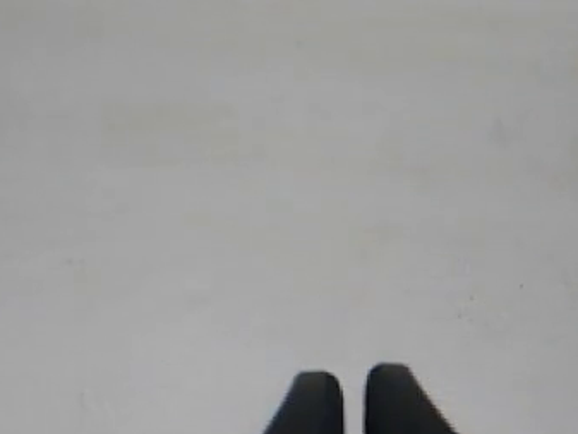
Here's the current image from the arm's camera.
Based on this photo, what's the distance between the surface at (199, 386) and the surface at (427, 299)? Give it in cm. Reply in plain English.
Roughly 11.3 cm.
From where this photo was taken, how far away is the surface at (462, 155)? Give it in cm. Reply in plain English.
About 41.6 cm.
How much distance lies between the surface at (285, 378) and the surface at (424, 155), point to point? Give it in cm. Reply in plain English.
I get 12.9 cm.
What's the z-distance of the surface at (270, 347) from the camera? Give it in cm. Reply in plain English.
About 38.5 cm from the camera.
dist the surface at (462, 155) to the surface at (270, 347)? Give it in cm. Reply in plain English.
Around 13.4 cm.
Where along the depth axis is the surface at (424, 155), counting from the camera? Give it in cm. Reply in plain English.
Maybe 41.6 cm.
